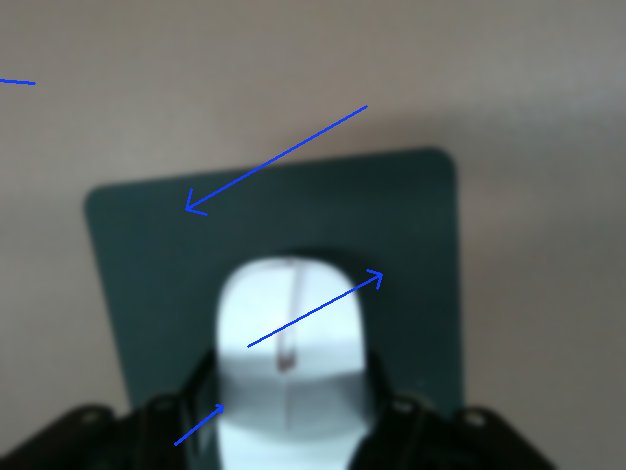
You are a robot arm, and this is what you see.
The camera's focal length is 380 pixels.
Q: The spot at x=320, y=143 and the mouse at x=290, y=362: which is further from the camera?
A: the spot at x=320, y=143
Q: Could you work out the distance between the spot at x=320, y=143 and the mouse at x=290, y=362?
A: 88 mm
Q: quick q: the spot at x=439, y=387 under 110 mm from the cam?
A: nope
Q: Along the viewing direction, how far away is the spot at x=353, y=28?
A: 150 mm
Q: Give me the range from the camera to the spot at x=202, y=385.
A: 130 mm
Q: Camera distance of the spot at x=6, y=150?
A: 167 mm
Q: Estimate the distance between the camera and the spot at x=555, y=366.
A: 174 mm
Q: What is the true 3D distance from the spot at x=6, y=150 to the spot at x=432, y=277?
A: 197 mm
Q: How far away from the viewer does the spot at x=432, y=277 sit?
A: 168 mm
